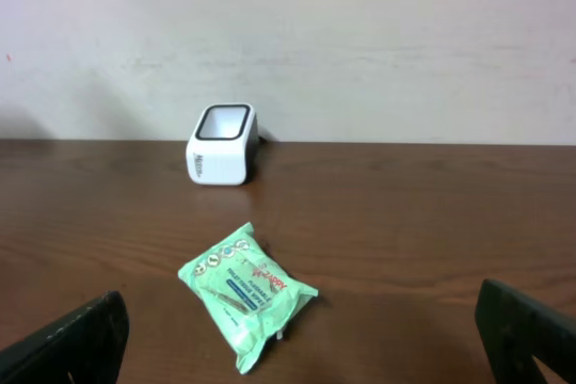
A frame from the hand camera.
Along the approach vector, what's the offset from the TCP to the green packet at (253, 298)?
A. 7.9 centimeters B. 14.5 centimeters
B
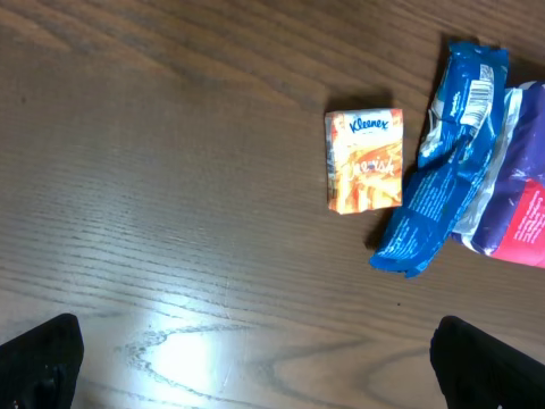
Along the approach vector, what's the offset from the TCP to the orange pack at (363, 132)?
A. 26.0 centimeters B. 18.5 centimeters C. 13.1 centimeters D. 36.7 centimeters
B
